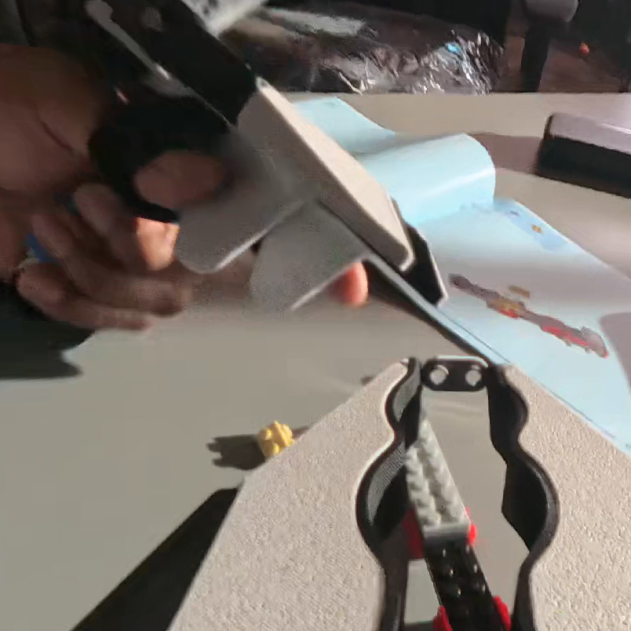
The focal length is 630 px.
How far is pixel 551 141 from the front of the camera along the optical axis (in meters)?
0.456

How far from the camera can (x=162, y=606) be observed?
3.05 inches

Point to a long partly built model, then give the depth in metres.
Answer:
(448,500), 0.198 metres

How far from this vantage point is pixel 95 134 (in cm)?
23.8

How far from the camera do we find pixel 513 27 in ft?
3.990

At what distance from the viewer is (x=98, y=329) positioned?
300 mm

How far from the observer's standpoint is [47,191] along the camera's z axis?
0.878 feet

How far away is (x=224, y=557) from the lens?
3.29 inches

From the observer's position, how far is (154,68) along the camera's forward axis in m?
0.238
